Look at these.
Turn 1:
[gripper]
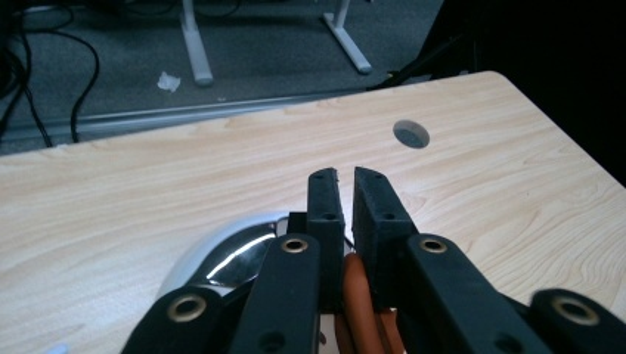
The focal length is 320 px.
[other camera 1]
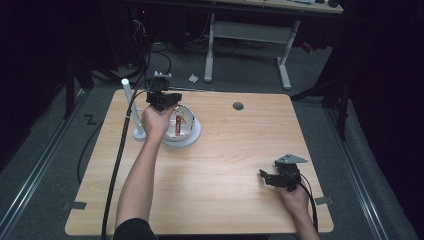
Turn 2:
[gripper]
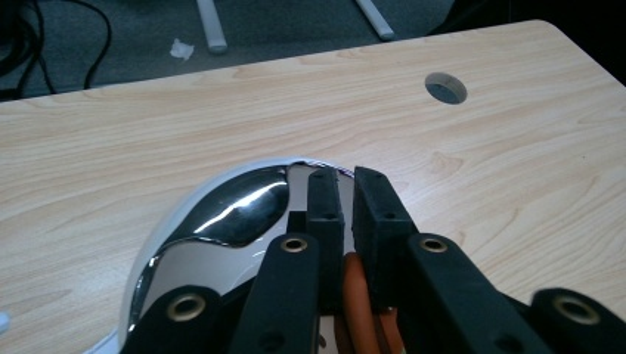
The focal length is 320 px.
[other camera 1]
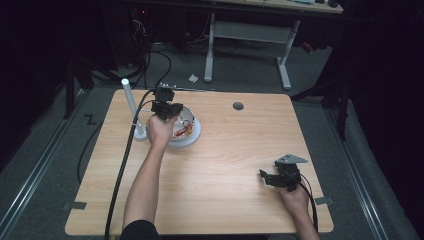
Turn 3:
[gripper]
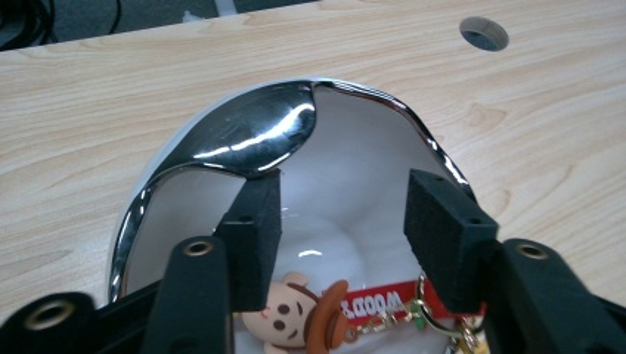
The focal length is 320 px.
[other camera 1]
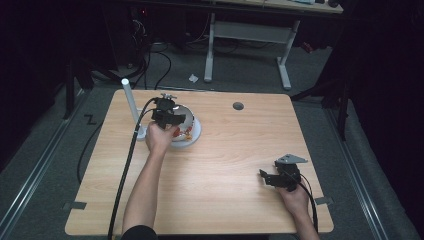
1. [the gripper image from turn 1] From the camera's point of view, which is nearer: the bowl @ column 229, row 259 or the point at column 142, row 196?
the bowl @ column 229, row 259
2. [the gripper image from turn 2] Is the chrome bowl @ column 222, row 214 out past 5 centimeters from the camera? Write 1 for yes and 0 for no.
1
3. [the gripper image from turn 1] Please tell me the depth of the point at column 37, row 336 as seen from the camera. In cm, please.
~22.3 centimeters
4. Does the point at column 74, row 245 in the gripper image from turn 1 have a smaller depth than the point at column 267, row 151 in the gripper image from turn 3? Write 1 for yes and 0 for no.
0
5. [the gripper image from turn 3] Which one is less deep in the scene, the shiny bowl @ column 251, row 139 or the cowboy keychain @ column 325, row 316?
the shiny bowl
